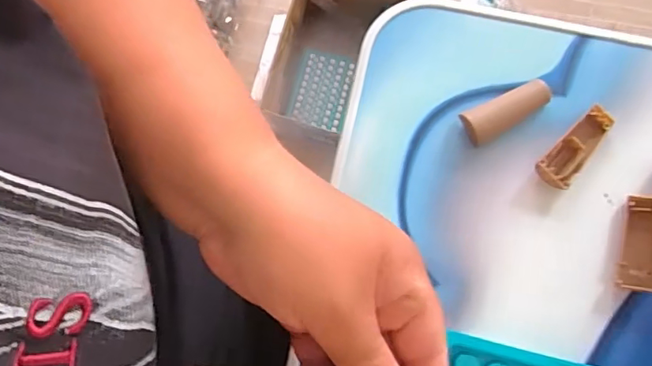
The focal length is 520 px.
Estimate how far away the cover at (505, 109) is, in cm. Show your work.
Endpoints: (465, 131), (551, 91)
True size ≈ 5.3 cm
Apparent size = √((551 − 465)² + (131 − 91)²) = 95 px
Depth = focal length × true size / apparent size = 520 × 5.3 / 95 = 29.0 cm
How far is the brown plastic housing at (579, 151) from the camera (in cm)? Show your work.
Endpoints: (610, 115), (545, 182)
True size ≈ 5.1 cm
Apparent size = √((610 − 545)² + (182 − 115)²) = 93 px
Depth = focal length × true size / apparent size = 520 × 5.1 / 93 = 28.5 cm
